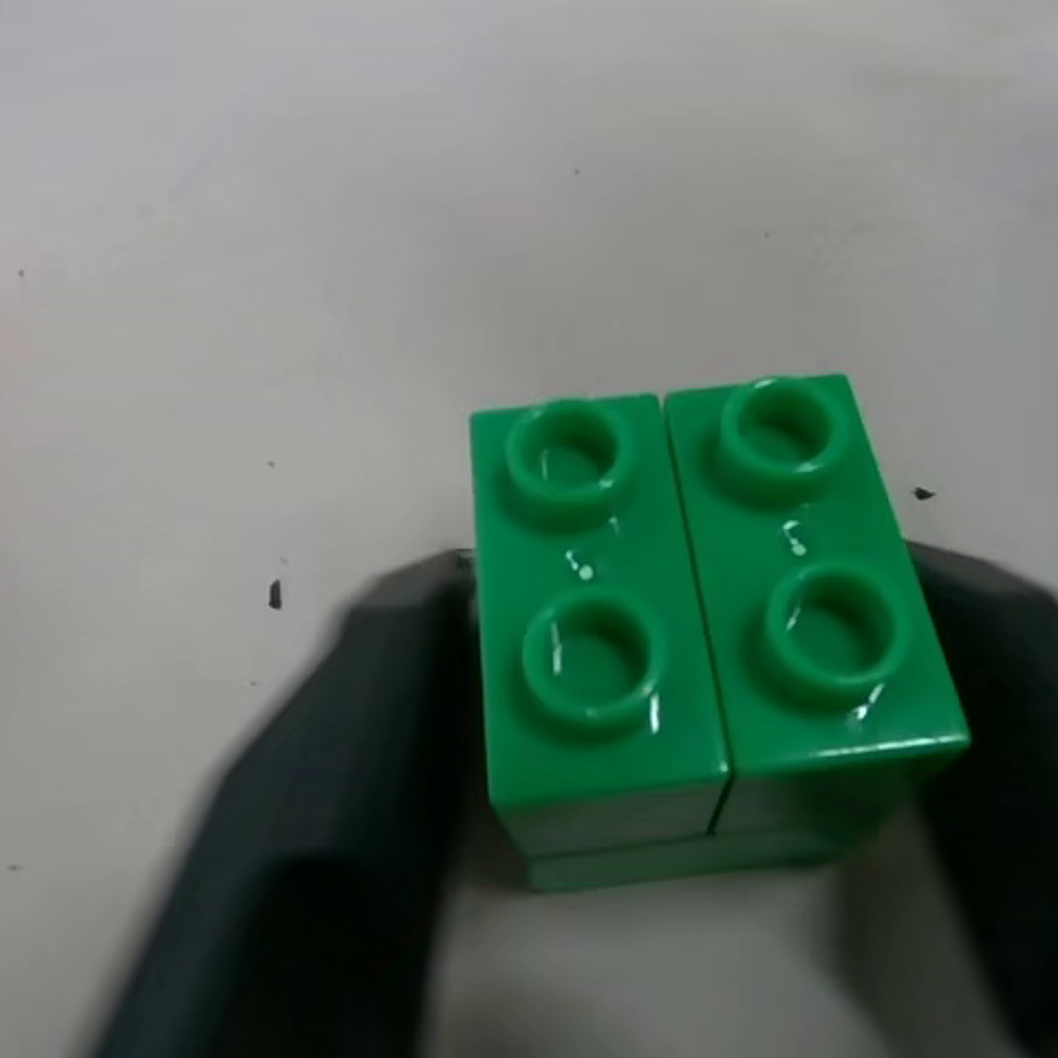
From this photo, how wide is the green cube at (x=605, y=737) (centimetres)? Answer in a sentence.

Side to side, the width of the green cube at (x=605, y=737) is about 1.8 cm.

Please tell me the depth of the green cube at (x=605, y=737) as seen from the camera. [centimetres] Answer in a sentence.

In this image, the depth of the green cube at (x=605, y=737) is roughly 6.7 cm.

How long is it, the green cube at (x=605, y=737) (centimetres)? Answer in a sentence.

At full length, the green cube at (x=605, y=737) measures close to 4.0 cm.

